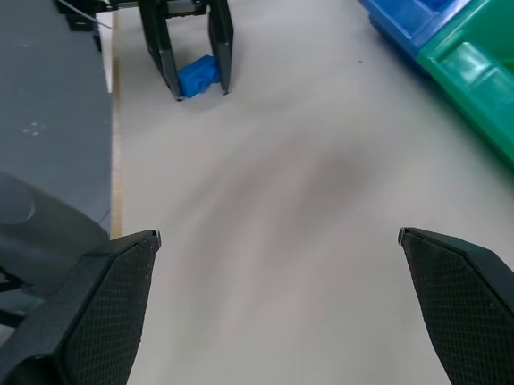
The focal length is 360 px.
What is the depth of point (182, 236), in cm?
17.8
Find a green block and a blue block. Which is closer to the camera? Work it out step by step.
Green block: pixel (511, 80), depth ≈ 19.0 cm
Blue block: pixel (199, 75), depth ≈ 23.7 cm
Comparison: 19.0 < 23.7
Answer: green block
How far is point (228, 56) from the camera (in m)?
0.241
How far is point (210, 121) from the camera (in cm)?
23.0
